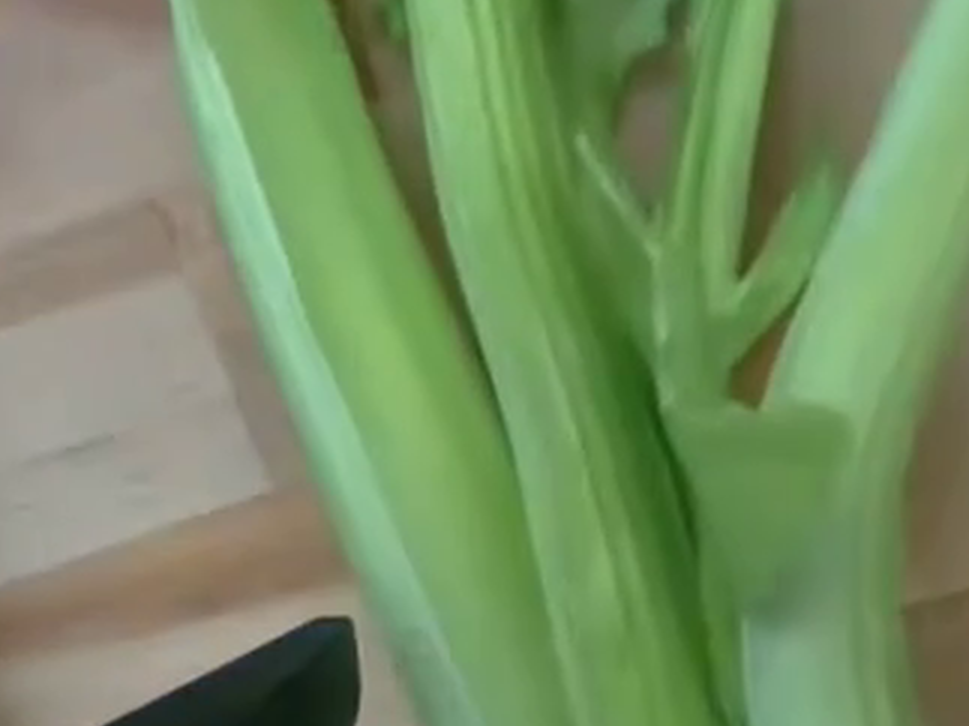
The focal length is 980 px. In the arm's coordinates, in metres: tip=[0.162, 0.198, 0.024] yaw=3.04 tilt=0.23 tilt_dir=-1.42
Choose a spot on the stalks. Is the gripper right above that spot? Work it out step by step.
Stalks: at (625, 547)
Spot straight below the gripper: (691, 662)
Error right in the picture ~ -0.007 m
Error up in the picture ~ 0.014 m
Picture right, in the arm's axes = (cos(yaw), sin(yaw)) = (cos(3.04), sin(3.04)) = (-0.995, 0.101)
Picture up, in the arm's axes = (-sin(yaw), cos(yaw)) = (-0.101, -0.995)
Move = error right * picture right + error up * picture up = -0.007 * (-0.995, 0.101) + 0.014 * (-0.101, -0.995) = (0.006, -0.015) m
Target = tip + move = (0.162, 0.198) + (0.006, -0.015) = (0.168, 0.183) m
Distance to move = sqrt(0.006**2 + (-0.015)**2) = 0.016 m
Lined up (within 0.02 m)? 0.016 < 0.02, so yes
